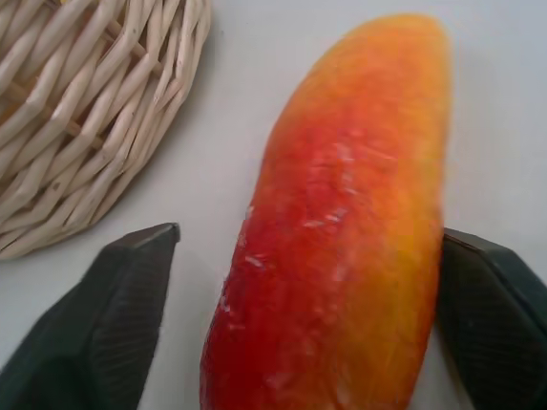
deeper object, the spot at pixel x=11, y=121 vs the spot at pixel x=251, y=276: spot at pixel x=11, y=121
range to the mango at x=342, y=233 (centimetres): 6.9
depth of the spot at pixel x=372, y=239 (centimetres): 6.9
